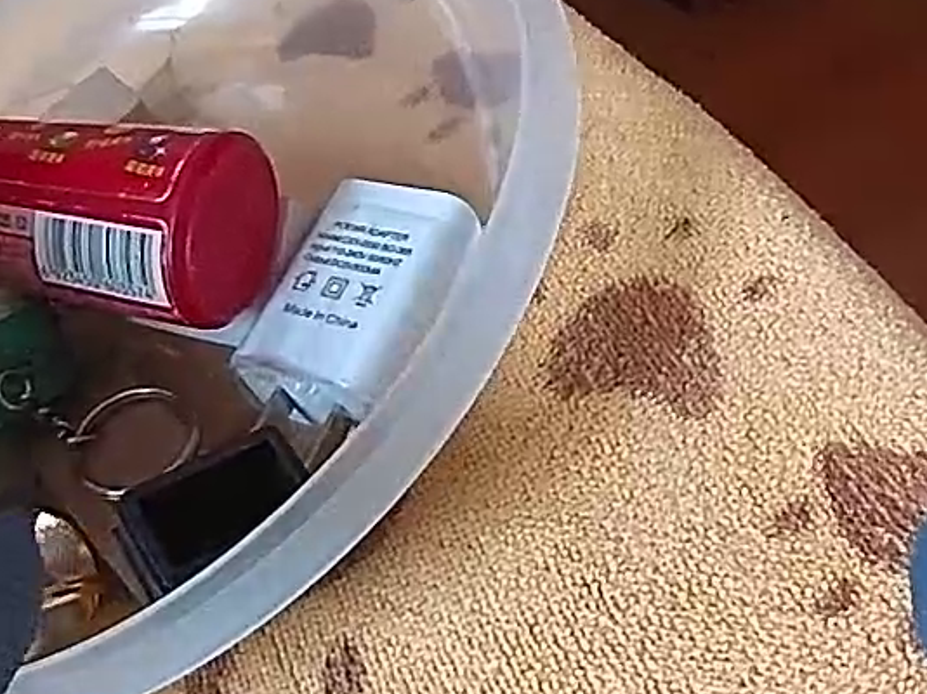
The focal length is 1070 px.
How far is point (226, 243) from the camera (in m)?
0.18
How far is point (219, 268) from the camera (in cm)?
17.6
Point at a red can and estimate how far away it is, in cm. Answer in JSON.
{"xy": [162, 222], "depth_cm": 16.9}
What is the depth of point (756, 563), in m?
0.15
